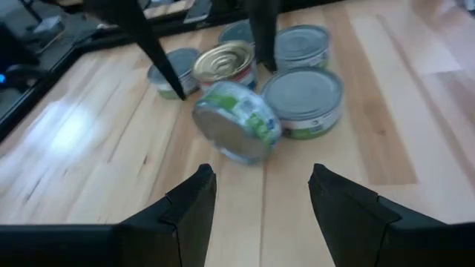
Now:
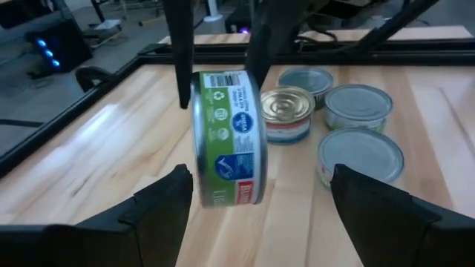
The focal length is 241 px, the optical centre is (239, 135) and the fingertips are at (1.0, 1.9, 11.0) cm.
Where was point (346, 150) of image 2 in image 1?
[290, 89]
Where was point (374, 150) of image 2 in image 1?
[315, 84]
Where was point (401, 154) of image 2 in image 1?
[339, 82]
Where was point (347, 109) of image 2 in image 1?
[288, 51]
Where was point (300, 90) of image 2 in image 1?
[239, 43]
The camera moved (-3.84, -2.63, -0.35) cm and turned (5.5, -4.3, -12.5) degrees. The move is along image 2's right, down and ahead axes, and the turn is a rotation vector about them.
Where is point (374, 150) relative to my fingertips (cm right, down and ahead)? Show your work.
Same point in image 1: (315, 84)
Lens distortion: small
Without the rotation = (315, 84) rotated by (-5.5, 4.3, 12.5) degrees = (341, 126)
Disparity in x = 341 − 374 = -33 px
Pixels from centre = 341 − 239 = 102 px
Depth = (focal length × move right − pixels from centre × move ahead) ÷ disparity = (241 × (-3.84) − 102 × (-0.35)) ÷ (-33) = (-925.44 − (-35.7)) ÷ (-33) = -889.74 ÷ (-33) = 27.0 cm
Right of the camera = (x − centre x) × depth ÷ focal length = (374 − 239) × 27.0 ÷ 241 = 15.1 cm
Down from the camera = (y − centre y) × depth ÷ focal length = (150 − 135) × 27.0 ÷ 241 = 1.7 cm
Offset = (right, down, depth) − fingertips = (15.1, 1.7, 27.0) − (1.0, 1.9, 11.0) = (14.1, -0.2, 16.0) cm
Between the fingers? no
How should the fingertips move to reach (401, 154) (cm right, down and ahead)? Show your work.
Same point in image 1: (339, 82)
Lens distortion: small
Without the rotation = (339, 82) rotated by (-5.5, 4.3, 12.5) degrees = (366, 129)
Disparity in x = 366 − 401 = -35 px
Pixels from centre = 366 − 239 = 127 px
Depth = (focal length × move right − pixels from centre × move ahead) ÷ disparity = (241 × (-3.84) − 127 × (-0.35)) ÷ (-35) = (-925.44 − (-44.45)) ÷ (-35) = -880.99 ÷ (-35) = 25.2 cm
Right of the camera ≈ 17.2 cm
Down from the camera ≈ 2.0 cm
Offset = (right, down, depth) − fingertips = (17.2, 2.0, 25.2) − (1.0, 1.9, 11.0) = (16.2, 0.1, 14.2) cm
Between the fingers? no
